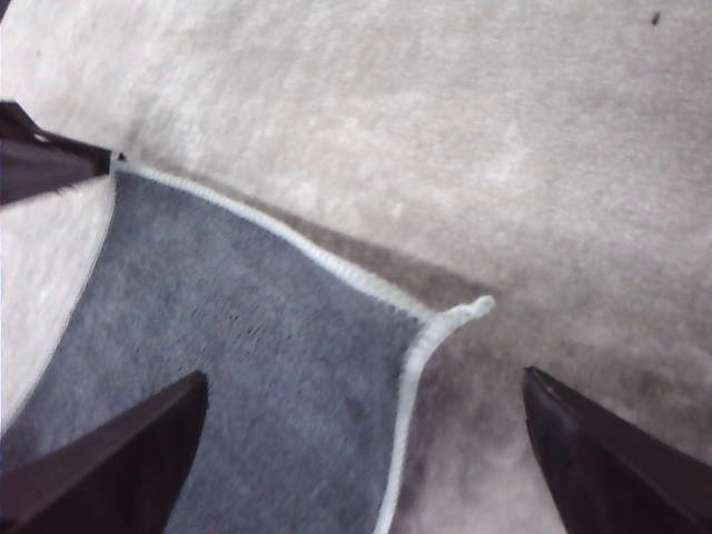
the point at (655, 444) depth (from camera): 3.4in
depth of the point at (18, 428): 12.0in
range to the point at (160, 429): 3.9in
